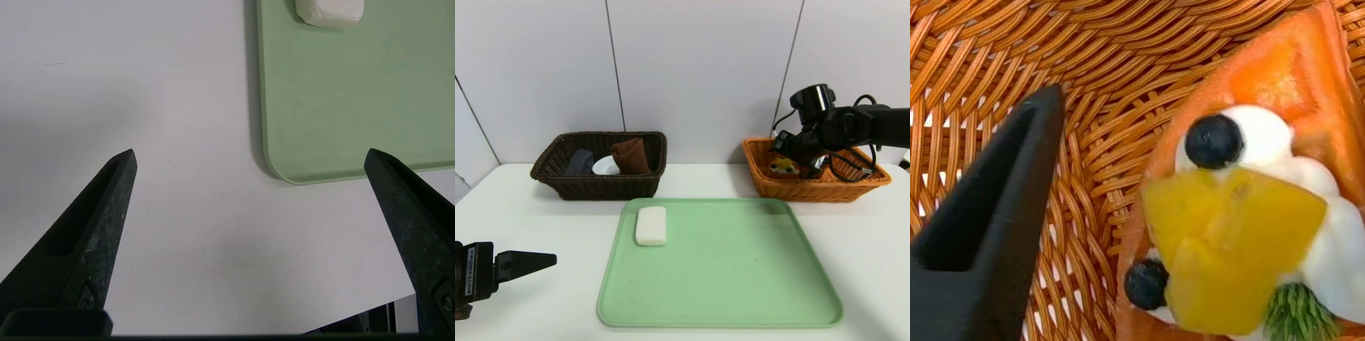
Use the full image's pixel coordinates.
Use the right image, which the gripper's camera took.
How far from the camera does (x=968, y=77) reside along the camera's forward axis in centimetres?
16.7

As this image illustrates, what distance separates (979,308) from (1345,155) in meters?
0.085

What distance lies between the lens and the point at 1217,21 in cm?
17.3

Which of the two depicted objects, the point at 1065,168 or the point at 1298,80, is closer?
the point at 1298,80

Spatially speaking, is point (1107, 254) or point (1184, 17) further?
point (1107, 254)

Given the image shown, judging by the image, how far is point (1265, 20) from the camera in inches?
6.84

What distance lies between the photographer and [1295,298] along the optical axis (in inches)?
4.66

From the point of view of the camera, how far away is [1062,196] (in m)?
0.197

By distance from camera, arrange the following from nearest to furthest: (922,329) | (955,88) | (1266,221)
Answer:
(922,329) < (1266,221) < (955,88)

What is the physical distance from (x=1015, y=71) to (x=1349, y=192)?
0.349 ft

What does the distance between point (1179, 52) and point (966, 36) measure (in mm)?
68

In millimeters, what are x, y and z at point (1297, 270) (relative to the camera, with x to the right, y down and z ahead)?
(34, 21, 118)

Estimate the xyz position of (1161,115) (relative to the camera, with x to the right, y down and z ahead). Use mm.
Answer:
(9, -19, 195)

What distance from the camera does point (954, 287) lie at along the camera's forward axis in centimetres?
8.1

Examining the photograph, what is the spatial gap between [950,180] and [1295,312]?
106mm

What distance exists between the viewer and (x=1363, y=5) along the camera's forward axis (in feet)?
0.545

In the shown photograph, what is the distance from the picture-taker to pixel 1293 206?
0.377 feet
